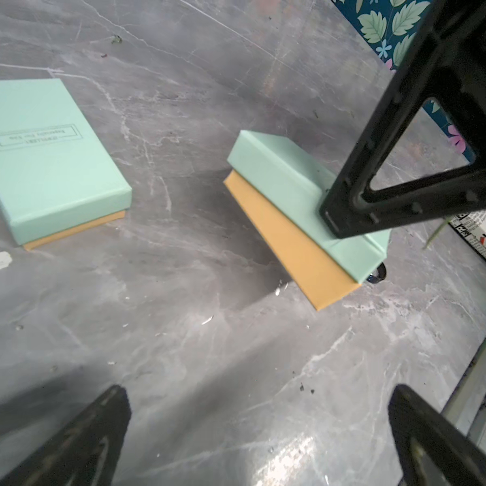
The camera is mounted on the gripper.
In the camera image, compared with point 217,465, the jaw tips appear higher.
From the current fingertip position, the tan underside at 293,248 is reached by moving 1.3cm right, 2.8cm up and 5.1cm forward.
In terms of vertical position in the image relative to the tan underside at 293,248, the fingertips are further down.
